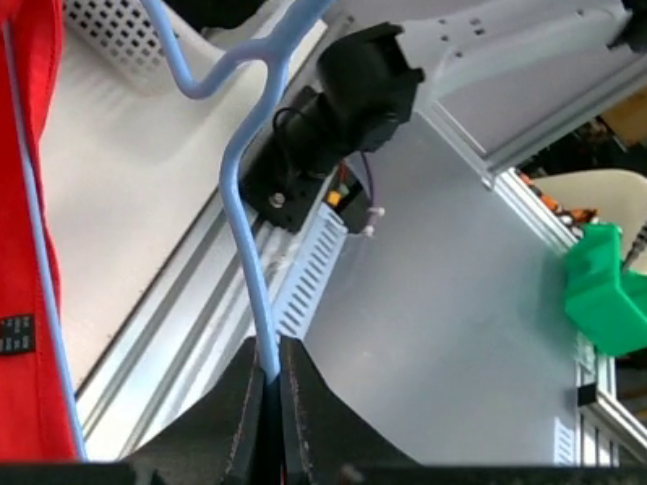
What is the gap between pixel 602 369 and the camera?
0.87 meters

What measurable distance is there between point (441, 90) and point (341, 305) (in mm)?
208

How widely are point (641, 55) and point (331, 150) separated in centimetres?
41.8

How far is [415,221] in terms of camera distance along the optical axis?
0.74m

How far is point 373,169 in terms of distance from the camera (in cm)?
73.0

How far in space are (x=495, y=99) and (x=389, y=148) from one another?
0.631 feet

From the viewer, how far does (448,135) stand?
88.7cm

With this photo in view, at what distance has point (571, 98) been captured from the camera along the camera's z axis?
2.719 feet

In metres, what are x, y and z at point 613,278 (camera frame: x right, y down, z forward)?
(0.366, 0.046, 0.828)

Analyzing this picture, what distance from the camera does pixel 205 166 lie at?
21.77 inches

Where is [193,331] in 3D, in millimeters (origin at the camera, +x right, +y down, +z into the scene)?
(-97, 66, 465)

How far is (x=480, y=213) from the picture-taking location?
2.796 feet

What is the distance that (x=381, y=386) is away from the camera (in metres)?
0.58

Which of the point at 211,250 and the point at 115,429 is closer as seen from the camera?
the point at 115,429

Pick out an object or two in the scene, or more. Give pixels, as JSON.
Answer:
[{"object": "blue hanger", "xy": [231, 177]}]

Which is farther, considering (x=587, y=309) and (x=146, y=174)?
(x=587, y=309)

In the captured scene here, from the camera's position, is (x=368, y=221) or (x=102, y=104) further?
(x=368, y=221)

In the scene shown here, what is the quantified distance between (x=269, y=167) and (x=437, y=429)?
0.29 m
